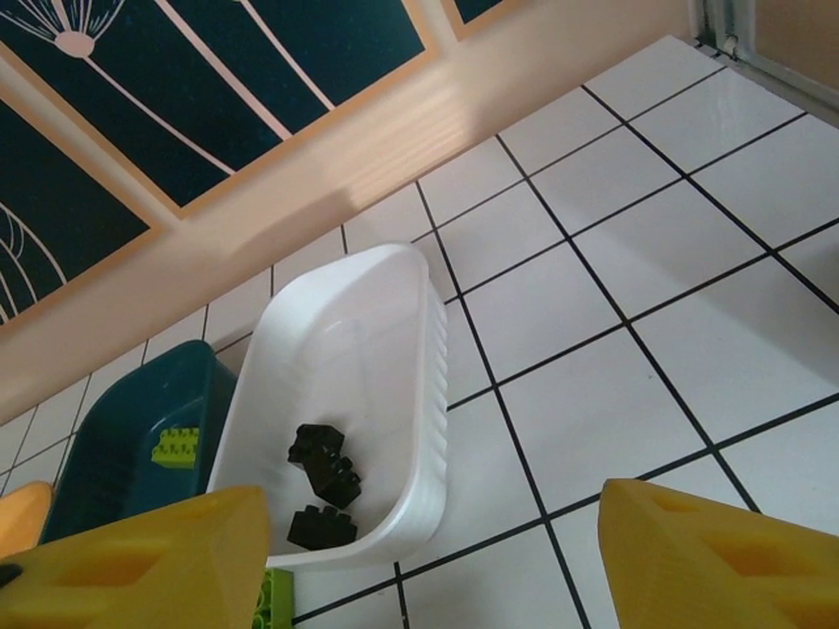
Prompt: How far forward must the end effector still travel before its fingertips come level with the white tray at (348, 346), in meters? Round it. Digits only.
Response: 0.34

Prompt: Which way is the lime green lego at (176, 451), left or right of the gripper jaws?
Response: left

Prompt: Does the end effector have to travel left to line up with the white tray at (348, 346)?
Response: yes

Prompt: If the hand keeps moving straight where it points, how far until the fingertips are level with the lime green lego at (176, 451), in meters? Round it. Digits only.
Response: 0.29

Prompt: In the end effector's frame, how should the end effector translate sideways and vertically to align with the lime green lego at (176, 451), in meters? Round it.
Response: 0.22 left, 0.24 down

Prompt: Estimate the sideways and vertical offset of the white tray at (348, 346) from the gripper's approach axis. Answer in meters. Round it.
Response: 0.07 left, 0.16 down

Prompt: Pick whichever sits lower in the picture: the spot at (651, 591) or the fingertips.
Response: the spot at (651, 591)

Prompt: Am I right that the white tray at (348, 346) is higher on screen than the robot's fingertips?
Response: yes

